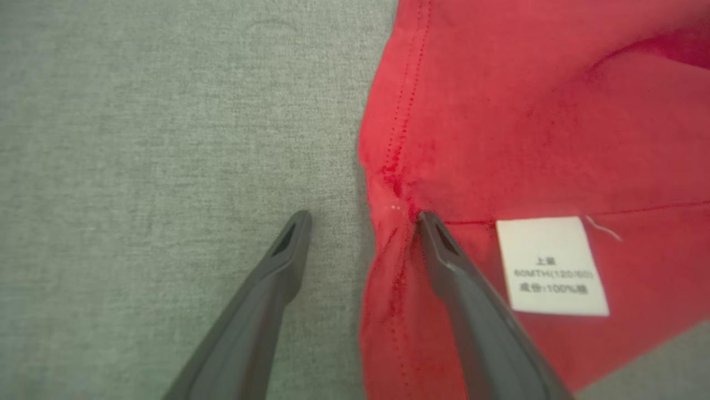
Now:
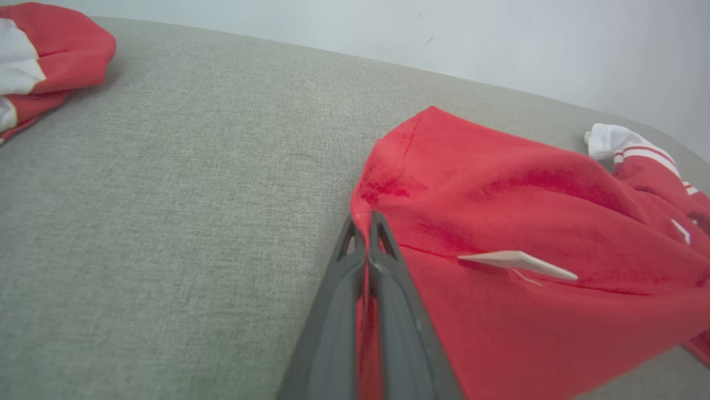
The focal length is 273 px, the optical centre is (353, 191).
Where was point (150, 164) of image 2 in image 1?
[69, 57]
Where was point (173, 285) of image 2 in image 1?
[127, 212]
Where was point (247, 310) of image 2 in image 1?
[226, 235]
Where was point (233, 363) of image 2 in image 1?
[218, 297]
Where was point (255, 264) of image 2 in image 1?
[228, 177]
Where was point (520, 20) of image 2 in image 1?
out of view
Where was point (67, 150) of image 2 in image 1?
out of view
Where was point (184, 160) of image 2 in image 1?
[113, 46]
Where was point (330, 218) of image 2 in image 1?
[324, 108]
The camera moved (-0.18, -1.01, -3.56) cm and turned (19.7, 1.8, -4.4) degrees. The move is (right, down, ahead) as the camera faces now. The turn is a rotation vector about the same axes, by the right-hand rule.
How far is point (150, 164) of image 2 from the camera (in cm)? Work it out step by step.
Same point in image 1: (69, 57)
Lens distortion: too large to triangulate
Estimated depth ≈ 14.9 cm
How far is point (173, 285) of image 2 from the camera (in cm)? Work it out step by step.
Same point in image 1: (127, 212)
Lens distortion: small
Without the rotation = (127, 212) rotated by (-19.7, -1.8, 4.4) degrees = (88, 294)
Disparity in x = 88 - 173 = -85 px
Pixels from centre = 88 - 353 = -265 px
Depth = (focal length * move right - pixels from centre * move ahead) / disparity = (273 * (-0.18) - (-265) * (-3.56)) / (-85) = (-49.14 - 943.4) / (-85) = -992.54 / (-85) = 11.7 cm
